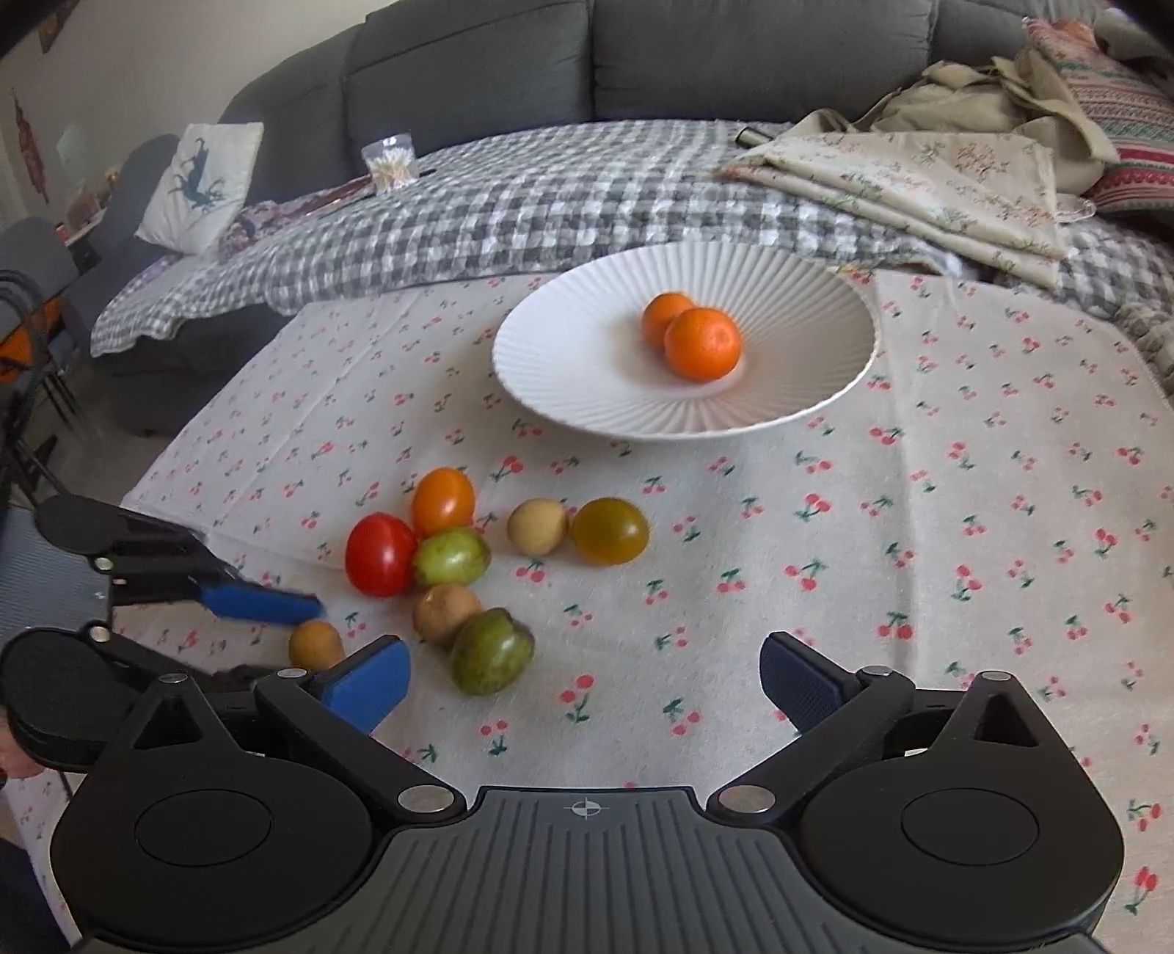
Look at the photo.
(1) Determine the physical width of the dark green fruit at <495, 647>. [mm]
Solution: Roughly 28 millimetres.
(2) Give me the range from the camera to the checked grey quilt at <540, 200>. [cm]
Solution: Roughly 44.9 centimetres.
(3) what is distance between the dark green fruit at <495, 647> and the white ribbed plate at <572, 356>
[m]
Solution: Roughly 0.189 metres.
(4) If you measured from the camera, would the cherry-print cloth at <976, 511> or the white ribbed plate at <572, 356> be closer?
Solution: The cherry-print cloth.
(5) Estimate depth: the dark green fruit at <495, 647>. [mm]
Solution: Roughly 190 millimetres.
